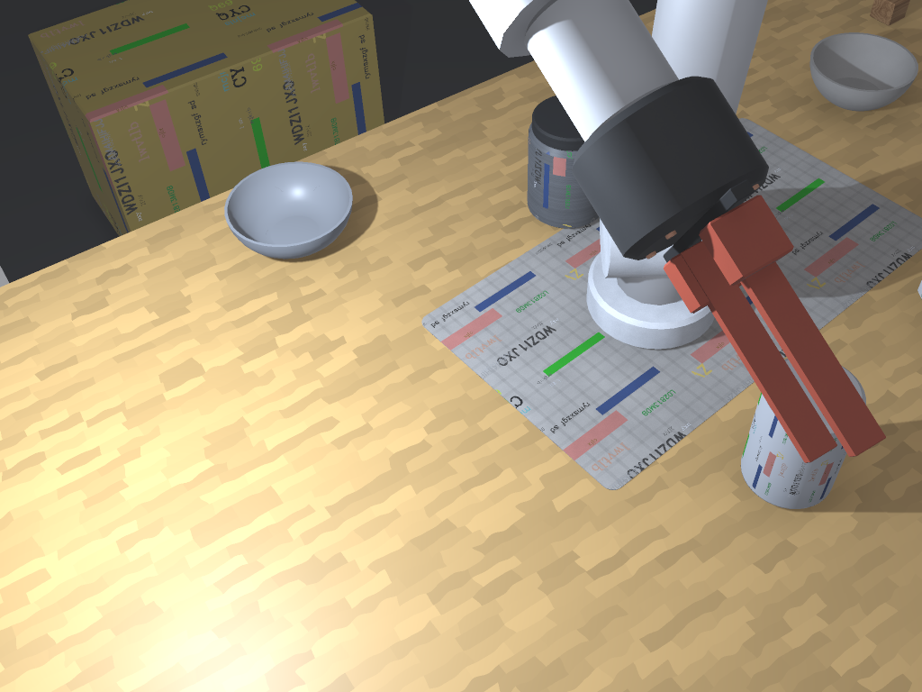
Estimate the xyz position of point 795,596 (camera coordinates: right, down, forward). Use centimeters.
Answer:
(25.2, 18.9, 77.1)

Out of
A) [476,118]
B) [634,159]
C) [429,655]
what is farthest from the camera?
[476,118]

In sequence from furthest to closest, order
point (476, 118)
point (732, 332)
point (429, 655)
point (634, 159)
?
point (476, 118), point (429, 655), point (732, 332), point (634, 159)

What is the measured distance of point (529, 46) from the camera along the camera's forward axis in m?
0.462

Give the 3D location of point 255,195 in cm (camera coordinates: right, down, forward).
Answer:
(-21.3, -15.5, 106.1)

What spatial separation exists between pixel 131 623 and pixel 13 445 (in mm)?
218

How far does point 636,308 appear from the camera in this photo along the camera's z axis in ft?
3.023

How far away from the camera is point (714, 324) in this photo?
0.952 meters

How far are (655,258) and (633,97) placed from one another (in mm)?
440

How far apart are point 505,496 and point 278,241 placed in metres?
0.380

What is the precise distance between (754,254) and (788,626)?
1.438 ft

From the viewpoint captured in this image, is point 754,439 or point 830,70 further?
point 830,70

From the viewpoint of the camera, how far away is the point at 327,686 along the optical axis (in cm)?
73.8

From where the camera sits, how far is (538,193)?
102.0 cm

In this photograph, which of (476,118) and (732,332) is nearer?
(732,332)

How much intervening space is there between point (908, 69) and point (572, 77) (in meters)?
0.855

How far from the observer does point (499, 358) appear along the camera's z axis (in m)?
0.935

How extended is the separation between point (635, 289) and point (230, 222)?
40.4cm

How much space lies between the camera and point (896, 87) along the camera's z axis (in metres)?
1.103

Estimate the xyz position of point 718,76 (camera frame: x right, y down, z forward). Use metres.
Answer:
(0.175, -0.183, 0.695)

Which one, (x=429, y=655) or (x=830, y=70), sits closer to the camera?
(x=429, y=655)

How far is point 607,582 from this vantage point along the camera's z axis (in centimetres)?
78.4

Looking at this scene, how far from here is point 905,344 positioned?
3.046ft
